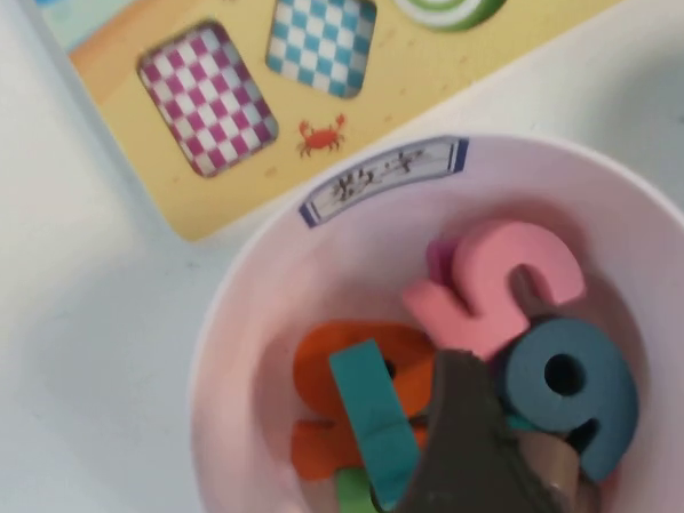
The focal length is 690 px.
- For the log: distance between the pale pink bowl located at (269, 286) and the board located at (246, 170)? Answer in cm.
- 3.3 cm.
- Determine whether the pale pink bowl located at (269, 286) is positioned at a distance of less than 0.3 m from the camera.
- Yes.
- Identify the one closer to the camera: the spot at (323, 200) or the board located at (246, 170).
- The spot at (323, 200).
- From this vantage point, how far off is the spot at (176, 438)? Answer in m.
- 0.185 m.
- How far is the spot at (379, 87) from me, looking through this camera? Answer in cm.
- 18.2 cm.
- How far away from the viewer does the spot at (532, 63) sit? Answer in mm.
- 187 mm.
